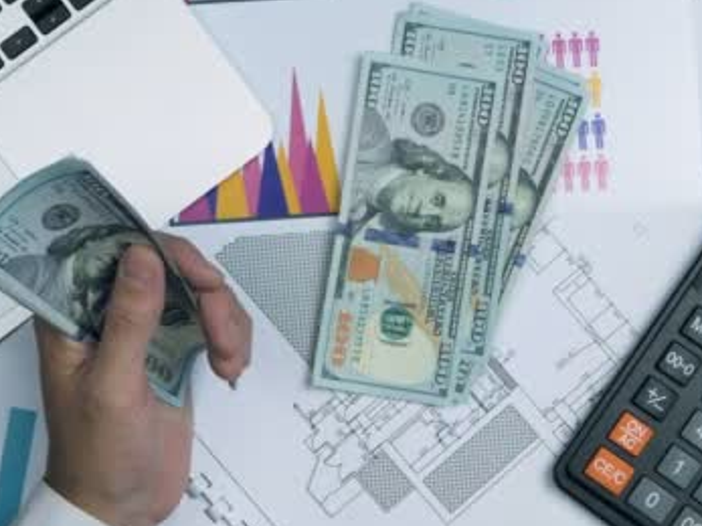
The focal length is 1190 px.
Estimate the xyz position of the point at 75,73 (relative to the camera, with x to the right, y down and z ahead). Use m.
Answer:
(-0.15, -0.10, 0.65)

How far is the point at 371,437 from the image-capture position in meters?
0.68

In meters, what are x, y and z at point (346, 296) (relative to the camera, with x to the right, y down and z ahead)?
(0.00, 0.02, 0.68)

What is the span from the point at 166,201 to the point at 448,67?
178 millimetres

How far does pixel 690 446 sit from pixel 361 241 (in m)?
0.22

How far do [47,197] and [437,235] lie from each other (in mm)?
229

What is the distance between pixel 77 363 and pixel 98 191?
4.2 inches

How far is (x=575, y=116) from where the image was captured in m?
0.68

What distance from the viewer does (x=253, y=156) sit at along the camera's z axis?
68cm

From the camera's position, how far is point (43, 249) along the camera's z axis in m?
0.57

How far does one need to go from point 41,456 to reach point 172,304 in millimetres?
124

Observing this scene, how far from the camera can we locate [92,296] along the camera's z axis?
0.60m

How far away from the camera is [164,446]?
25.2 inches

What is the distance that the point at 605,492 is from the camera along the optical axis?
0.65m

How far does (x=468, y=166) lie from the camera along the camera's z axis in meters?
0.69

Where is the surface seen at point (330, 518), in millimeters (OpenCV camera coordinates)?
(-11, 142, 668)

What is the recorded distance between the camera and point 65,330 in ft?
1.94

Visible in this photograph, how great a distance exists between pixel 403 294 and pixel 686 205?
6.8 inches
